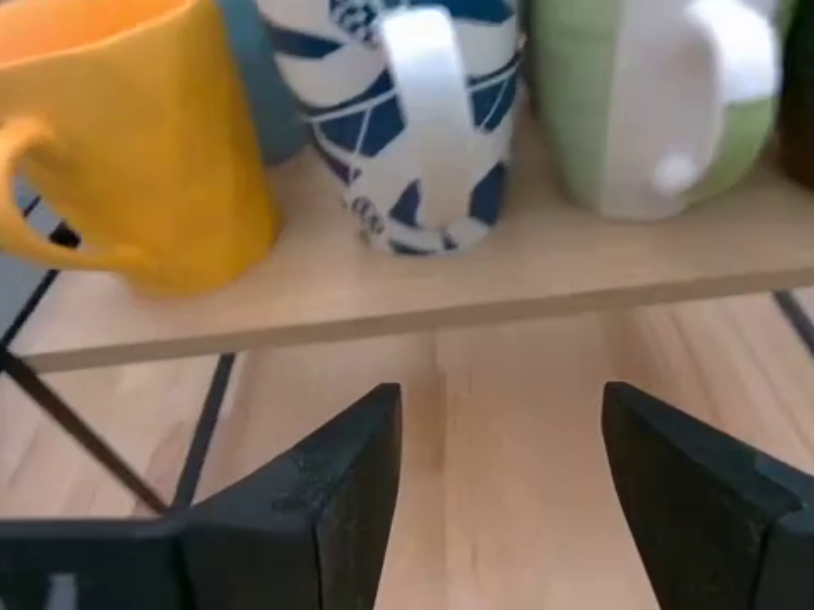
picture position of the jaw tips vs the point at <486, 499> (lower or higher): Higher.
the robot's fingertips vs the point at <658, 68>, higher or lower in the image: Lower.
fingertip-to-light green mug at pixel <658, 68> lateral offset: Right 2 inches.
